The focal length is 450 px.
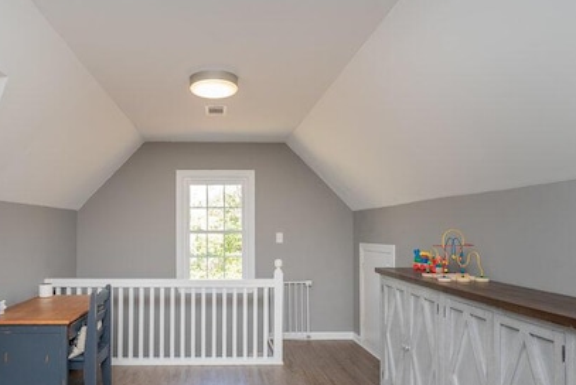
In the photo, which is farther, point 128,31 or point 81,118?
point 81,118

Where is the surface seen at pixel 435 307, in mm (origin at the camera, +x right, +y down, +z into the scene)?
(896, 725, 2906)

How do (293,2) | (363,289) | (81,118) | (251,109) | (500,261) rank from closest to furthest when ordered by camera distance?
(293,2)
(500,261)
(81,118)
(251,109)
(363,289)

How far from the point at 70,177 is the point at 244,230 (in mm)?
2300

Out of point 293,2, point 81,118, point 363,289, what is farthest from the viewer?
point 363,289

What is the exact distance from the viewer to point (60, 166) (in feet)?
13.1

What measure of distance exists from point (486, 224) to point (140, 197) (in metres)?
3.99

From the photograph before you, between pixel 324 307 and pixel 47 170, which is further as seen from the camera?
pixel 324 307

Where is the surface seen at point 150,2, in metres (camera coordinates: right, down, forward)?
(-0.72, -0.99, 2.32)

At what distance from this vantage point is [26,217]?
383 centimetres

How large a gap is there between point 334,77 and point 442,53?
1.15 m

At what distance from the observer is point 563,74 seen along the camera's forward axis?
208 centimetres

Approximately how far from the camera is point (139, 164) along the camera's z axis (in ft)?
18.4

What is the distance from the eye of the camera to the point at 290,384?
3974 mm

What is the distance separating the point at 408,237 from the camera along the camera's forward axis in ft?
14.6

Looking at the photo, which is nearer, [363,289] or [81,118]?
[81,118]

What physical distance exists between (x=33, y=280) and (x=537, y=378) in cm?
397

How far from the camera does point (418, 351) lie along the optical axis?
309cm

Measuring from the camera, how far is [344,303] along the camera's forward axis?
5.87 metres

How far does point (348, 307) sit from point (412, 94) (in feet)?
11.7

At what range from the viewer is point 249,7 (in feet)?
8.04

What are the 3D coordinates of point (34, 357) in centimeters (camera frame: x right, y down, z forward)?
(-173, 113, 279)

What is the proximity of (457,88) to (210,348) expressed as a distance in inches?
170
